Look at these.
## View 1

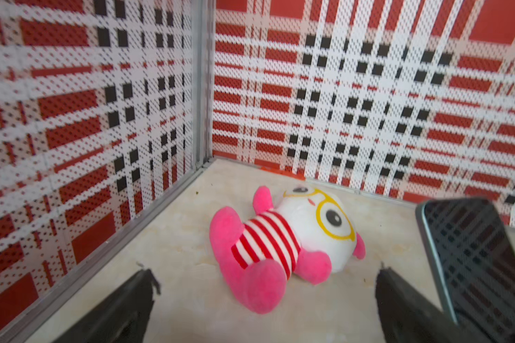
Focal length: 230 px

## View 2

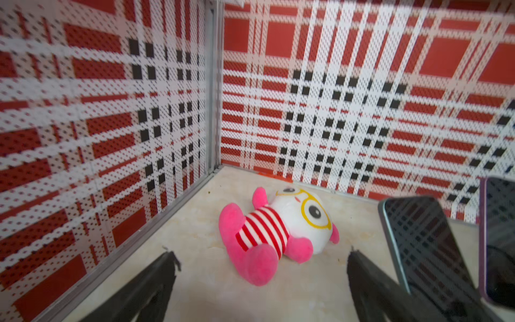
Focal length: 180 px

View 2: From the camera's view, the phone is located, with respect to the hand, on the right.
